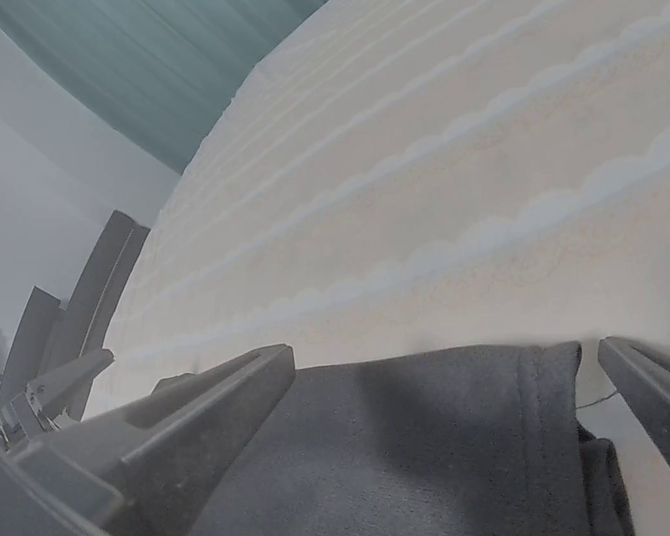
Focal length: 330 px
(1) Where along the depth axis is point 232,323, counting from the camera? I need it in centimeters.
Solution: It's 27.0 cm away.
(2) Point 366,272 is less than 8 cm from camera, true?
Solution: No.
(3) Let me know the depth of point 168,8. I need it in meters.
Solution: Point 168,8 sits about 1.276 m away.
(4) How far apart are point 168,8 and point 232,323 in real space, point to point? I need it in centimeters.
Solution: It's about 175.6 cm.
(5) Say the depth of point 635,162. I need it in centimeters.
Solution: Approximately 8.2 cm.
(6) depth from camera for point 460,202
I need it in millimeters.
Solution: Depth: 144 mm.
